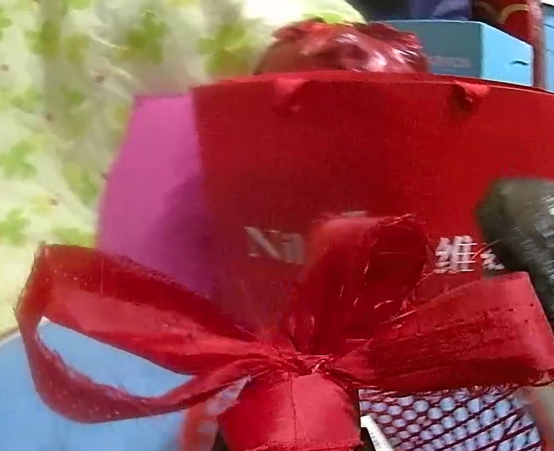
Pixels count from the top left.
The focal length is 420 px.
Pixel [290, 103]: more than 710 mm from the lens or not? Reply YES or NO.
NO

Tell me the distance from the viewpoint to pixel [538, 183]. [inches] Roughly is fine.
6 in

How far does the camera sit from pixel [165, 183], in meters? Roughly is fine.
0.53 m

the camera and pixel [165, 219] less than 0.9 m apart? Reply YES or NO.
YES

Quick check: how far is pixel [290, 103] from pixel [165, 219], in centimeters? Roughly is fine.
26 cm

